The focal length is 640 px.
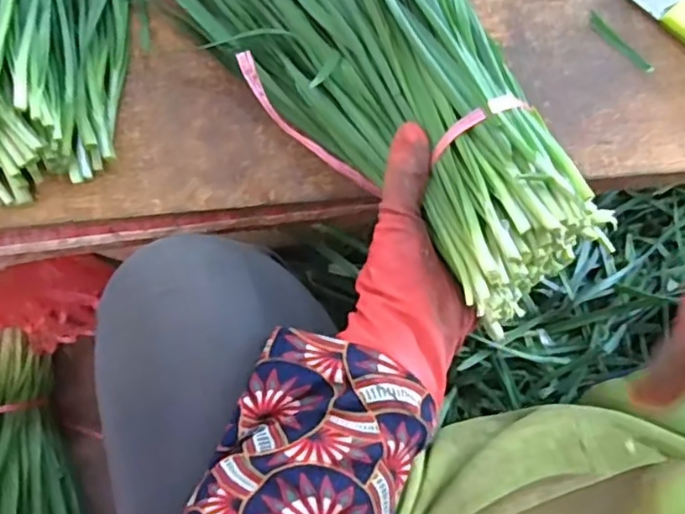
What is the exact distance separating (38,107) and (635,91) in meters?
0.42

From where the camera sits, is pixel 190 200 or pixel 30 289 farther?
pixel 30 289

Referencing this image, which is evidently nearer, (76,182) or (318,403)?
(318,403)

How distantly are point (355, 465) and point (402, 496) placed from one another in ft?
0.30

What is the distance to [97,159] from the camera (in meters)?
0.47

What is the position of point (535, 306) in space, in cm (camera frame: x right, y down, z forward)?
(20.4, 5.1, 67.1)

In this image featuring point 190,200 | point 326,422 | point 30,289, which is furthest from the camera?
point 30,289

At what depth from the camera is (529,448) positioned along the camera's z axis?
43.3 cm

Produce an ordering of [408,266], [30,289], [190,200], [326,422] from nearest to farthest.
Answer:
[326,422]
[408,266]
[190,200]
[30,289]

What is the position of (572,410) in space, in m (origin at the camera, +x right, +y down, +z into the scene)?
(0.173, 0.113, 0.479)

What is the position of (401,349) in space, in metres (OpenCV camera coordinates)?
(0.033, 0.049, 0.350)

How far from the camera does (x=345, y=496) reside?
1.007 ft

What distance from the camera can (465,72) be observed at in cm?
36.2

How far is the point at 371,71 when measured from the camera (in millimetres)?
394

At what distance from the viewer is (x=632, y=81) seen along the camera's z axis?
18.38 inches

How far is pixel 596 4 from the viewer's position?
486mm

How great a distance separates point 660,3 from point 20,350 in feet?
2.46

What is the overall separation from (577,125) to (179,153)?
11.64 inches

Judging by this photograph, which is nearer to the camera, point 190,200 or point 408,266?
point 408,266

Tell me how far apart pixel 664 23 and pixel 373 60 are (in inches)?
9.98

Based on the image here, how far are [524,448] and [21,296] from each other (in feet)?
1.77

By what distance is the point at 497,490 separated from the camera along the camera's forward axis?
0.41 meters

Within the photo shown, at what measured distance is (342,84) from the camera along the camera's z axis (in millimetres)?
404
